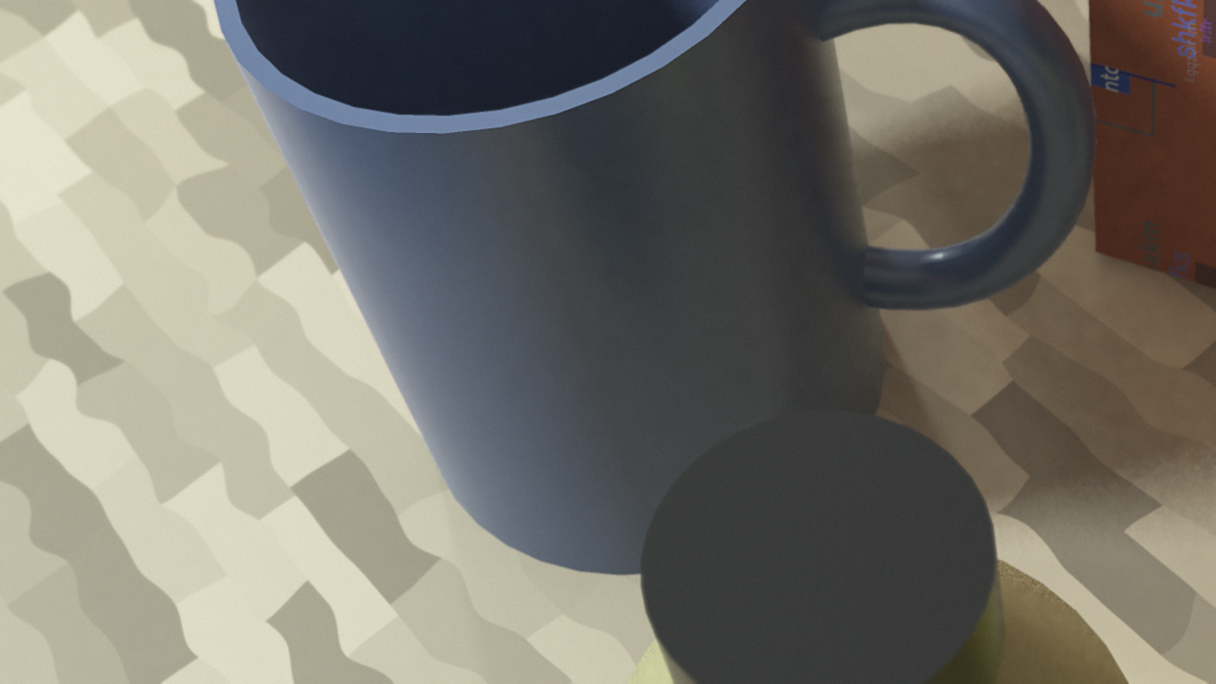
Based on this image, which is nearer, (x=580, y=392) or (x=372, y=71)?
(x=580, y=392)

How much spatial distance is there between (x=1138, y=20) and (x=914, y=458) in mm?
151

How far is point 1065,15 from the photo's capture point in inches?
15.06

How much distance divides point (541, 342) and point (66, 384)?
0.140 m

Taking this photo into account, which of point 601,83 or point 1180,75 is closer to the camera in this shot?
point 601,83

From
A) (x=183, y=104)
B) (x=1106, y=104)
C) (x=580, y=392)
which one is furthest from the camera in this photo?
(x=183, y=104)

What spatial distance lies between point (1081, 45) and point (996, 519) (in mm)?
109

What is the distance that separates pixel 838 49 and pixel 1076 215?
10.5cm

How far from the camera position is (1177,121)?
1.011 feet

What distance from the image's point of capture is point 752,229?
272mm

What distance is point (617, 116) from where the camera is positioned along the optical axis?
24.4 centimetres

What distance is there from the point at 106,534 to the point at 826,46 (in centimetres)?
16.3

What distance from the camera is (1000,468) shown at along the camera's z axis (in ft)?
1.058

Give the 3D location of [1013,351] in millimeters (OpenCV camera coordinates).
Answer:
(70, 2, 336)

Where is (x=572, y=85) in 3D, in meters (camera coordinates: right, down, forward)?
(-0.006, -0.045, 0.346)

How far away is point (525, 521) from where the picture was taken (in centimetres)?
32.0

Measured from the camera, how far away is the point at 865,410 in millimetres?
328

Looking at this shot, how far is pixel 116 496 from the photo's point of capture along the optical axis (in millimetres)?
359

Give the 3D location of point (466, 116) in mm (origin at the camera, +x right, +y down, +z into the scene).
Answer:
(-18, -28, 244)

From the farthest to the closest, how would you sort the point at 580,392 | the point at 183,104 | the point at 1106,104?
the point at 183,104
the point at 1106,104
the point at 580,392

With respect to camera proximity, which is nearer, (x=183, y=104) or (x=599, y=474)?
(x=599, y=474)

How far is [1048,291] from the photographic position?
1.124 feet

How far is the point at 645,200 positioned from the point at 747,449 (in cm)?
8.9
